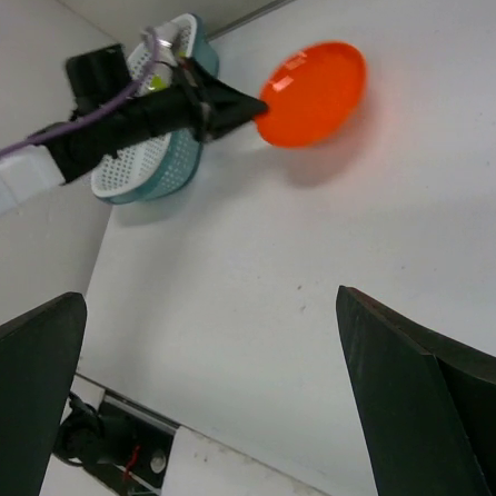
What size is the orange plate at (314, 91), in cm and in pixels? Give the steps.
True size ≈ 14.3 cm
Opposite edges: (271, 143), (349, 46)
Apparent size = √((349 - 271)² + (143 - 46)²) = 124 px
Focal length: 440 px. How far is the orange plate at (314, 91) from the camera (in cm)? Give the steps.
Distance from the camera = focal length · true size / apparent size = 440 · 14.3 / 124 = 50.7 cm
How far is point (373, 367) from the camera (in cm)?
11.3
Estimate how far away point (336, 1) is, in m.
0.650
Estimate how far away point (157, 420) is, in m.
0.633
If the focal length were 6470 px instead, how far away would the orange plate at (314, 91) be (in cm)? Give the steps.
Distance from the camera = focal length · true size / apparent size = 6470 · 14.3 / 124 = 746.1 cm
